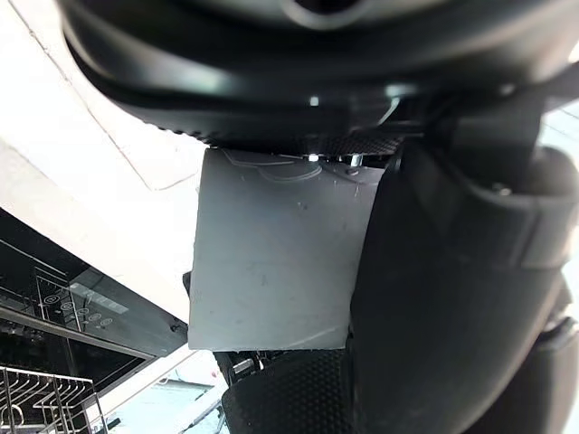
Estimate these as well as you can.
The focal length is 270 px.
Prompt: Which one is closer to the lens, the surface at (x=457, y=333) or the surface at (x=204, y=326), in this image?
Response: I'd say the surface at (x=457, y=333).

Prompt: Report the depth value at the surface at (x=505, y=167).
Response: 1.8in or so.

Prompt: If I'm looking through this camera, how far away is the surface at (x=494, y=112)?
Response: Looks like 1.8in.

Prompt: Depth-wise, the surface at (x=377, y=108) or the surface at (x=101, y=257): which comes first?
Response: It looks like the surface at (x=377, y=108) is nearer.

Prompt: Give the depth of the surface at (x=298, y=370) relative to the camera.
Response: About 5.7in.

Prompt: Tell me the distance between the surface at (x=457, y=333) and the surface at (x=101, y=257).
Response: About 13.4in, straight-line.

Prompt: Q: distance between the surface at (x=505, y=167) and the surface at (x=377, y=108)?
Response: Around 0.9in, point to point.

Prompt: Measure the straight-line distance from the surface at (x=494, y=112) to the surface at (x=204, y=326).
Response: Around 3.2in.

